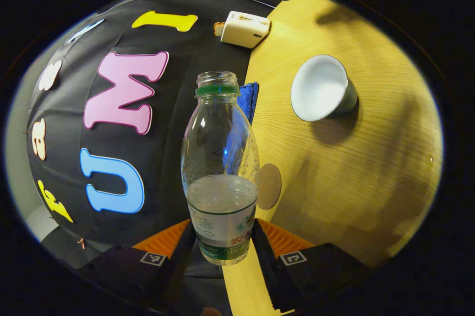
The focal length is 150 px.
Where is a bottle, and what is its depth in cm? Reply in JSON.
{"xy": [220, 165], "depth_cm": 9.0}
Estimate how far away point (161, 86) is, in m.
0.43
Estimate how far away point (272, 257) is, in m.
0.07
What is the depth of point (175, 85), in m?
0.45
